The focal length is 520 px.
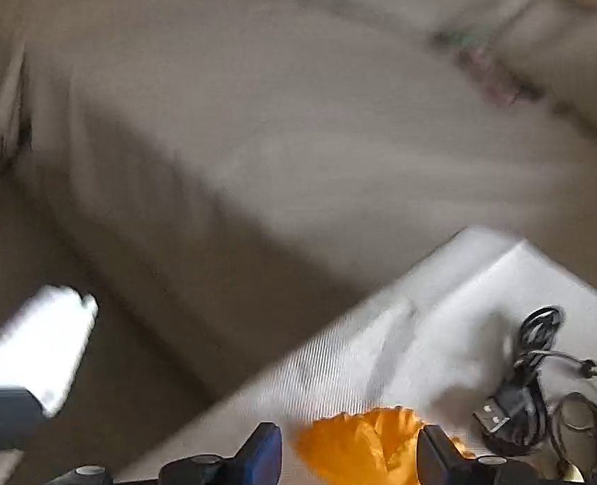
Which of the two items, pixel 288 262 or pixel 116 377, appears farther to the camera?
pixel 116 377

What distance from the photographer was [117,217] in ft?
2.220

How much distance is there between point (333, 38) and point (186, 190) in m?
0.445

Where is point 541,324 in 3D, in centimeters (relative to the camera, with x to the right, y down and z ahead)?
(12.6, 4.0, 25.0)

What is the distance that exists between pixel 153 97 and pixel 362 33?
44.7 cm

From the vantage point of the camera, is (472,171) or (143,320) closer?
(472,171)

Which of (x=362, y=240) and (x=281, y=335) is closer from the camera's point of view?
(x=362, y=240)

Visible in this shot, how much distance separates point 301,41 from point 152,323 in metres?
0.495

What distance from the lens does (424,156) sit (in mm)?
538

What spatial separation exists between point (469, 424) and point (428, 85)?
606 mm

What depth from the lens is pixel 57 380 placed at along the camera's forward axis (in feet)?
0.476

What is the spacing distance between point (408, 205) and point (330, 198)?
2.83 inches

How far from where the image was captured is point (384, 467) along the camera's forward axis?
16.6 cm

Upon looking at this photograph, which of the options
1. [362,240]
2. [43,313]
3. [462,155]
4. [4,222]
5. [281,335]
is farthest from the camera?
[4,222]

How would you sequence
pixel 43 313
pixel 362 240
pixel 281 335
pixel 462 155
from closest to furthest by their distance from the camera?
pixel 43 313, pixel 362 240, pixel 281 335, pixel 462 155

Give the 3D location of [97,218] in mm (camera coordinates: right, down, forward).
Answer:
(-295, -41, 734)

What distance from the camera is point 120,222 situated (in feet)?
2.232

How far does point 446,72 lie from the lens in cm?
78.5

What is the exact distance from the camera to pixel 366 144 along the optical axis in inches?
21.34

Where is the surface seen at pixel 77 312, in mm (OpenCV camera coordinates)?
(-71, 20, 157)

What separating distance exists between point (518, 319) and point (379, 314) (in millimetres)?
80

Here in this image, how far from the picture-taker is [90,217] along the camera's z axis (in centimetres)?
76.2

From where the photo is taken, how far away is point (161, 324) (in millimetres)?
739
